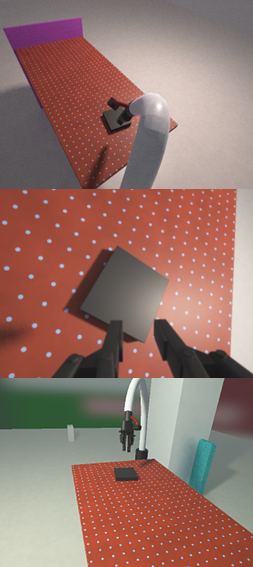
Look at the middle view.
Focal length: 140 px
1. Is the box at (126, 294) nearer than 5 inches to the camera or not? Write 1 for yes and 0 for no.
0
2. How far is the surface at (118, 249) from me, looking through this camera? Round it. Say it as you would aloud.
nine inches
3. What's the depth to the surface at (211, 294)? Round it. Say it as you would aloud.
twelve inches
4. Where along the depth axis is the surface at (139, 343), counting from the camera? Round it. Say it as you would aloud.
nine inches
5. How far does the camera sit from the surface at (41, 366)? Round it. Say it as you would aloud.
seven inches
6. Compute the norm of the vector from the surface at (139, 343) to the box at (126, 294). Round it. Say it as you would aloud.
three inches
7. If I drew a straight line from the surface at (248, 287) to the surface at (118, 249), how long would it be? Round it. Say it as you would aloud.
seventy inches
